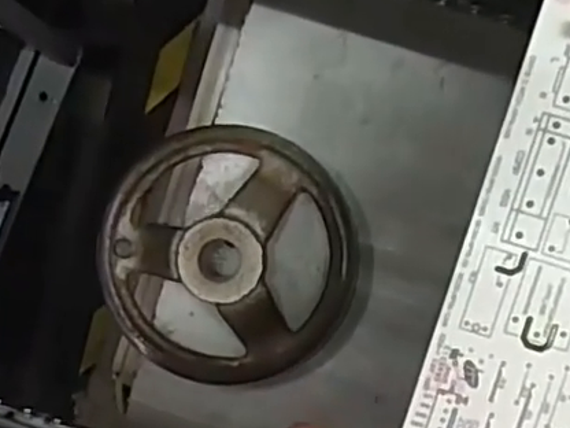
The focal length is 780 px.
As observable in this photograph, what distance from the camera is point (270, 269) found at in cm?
30.2

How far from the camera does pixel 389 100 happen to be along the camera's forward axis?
11.78 inches

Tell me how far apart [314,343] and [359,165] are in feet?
0.230

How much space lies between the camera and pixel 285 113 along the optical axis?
0.300 m

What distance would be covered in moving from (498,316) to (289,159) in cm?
11.5

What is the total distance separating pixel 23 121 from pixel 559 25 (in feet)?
2.112

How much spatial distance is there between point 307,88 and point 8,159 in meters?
0.534

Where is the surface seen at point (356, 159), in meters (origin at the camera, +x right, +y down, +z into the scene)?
(0.027, -0.020, 0.301)

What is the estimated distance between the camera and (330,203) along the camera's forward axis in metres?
0.290

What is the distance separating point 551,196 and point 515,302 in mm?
27

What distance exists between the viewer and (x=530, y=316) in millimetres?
196

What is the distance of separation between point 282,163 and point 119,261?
2.81 inches

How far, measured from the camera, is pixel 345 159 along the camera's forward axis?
301 mm

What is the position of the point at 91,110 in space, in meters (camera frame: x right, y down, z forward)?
(-0.204, -0.108, 0.810)

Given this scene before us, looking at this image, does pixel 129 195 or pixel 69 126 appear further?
pixel 69 126

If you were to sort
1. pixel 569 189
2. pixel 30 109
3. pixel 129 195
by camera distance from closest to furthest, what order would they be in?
pixel 569 189 < pixel 129 195 < pixel 30 109

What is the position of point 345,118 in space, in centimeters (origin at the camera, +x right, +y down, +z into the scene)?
(2.3, -3.6, 30.0)

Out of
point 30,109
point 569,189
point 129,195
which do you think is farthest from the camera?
point 30,109

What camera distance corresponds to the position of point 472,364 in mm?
196

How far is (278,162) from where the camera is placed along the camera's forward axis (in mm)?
291

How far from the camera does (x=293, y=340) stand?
0.292 metres

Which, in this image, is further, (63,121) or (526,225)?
(63,121)

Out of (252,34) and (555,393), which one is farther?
(252,34)
